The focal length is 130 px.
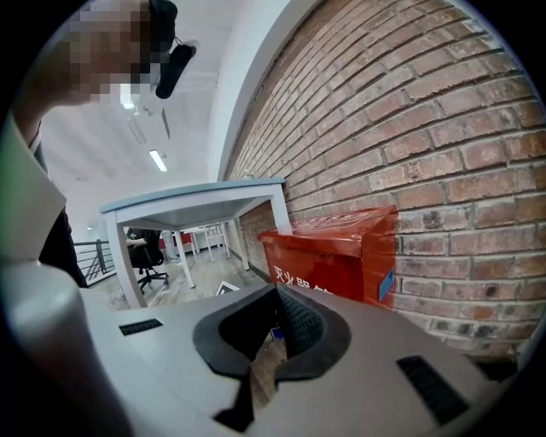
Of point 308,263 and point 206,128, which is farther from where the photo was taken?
point 206,128

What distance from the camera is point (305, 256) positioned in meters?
0.24

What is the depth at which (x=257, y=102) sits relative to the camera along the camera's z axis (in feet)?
2.43

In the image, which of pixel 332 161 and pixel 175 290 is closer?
pixel 332 161

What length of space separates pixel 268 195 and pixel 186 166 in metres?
4.89

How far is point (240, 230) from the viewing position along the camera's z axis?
1712 mm

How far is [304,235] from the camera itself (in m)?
0.23

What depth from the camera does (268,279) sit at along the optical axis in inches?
44.27

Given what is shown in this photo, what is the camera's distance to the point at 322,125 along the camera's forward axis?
384mm

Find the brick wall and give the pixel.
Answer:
(444, 128)

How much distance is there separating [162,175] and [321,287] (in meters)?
5.74

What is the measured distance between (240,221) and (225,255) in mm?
1553

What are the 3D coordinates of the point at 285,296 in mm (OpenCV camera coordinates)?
(8, 61, 92)

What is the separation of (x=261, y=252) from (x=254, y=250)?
7.88 inches

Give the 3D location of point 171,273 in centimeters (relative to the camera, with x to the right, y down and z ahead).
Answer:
(-204.3, 107.7, 203.3)

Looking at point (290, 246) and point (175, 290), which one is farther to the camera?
point (175, 290)

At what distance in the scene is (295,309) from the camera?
80mm

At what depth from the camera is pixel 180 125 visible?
2163mm
